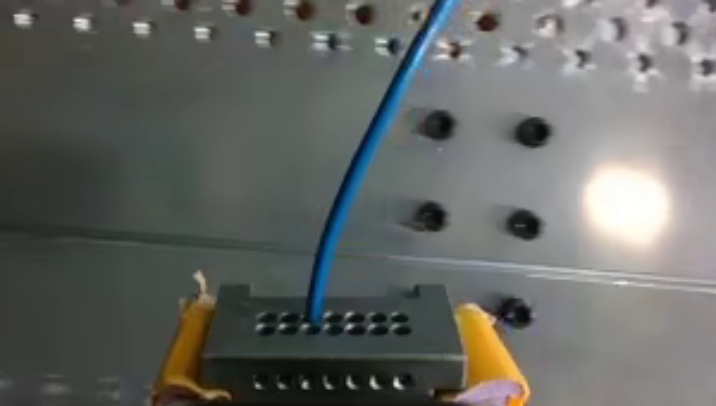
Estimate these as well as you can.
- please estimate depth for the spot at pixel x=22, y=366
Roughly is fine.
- 10 inches
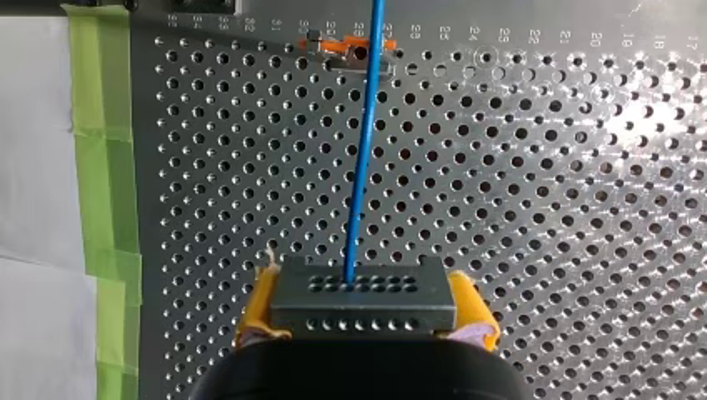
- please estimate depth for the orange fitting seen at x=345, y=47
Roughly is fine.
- 8 inches
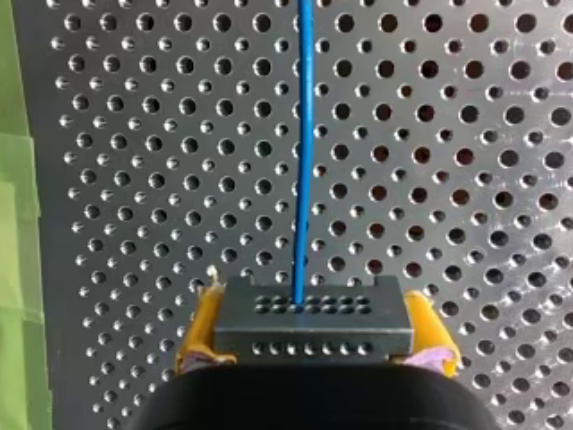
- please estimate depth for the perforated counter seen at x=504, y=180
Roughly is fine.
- 10 inches
